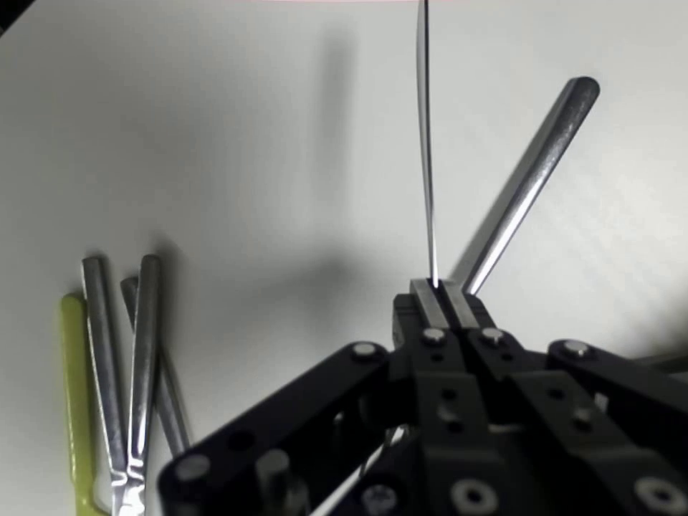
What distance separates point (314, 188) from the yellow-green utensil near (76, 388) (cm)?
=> Approximately 15.8 centimeters.
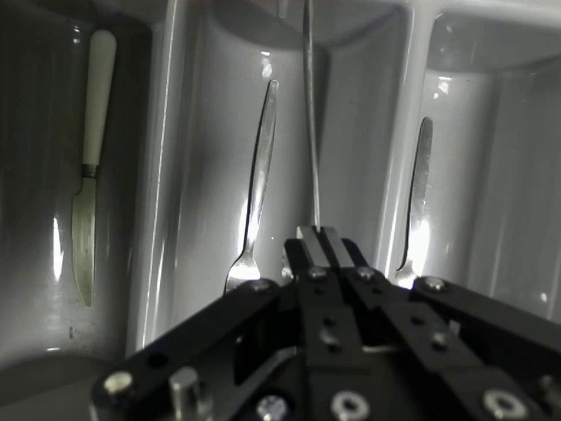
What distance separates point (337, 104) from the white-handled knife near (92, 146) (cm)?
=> Approximately 17.8 centimeters.
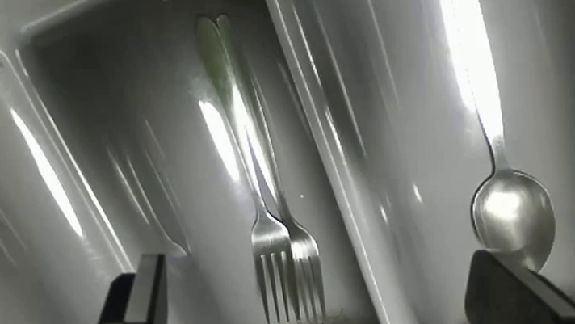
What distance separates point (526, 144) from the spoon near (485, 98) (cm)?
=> Approximately 3.4 centimeters.
